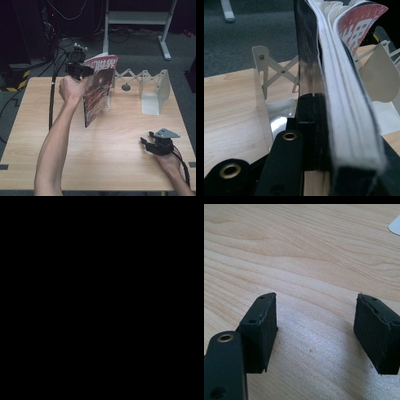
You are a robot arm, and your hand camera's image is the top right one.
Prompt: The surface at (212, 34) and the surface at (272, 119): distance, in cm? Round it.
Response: About 121 centimetres.

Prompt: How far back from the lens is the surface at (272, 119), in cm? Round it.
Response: About 37 centimetres.

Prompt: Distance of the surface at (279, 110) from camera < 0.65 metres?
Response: Yes.

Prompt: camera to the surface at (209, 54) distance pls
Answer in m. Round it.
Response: About 1.20 metres.

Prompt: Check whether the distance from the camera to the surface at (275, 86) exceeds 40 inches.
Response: No.

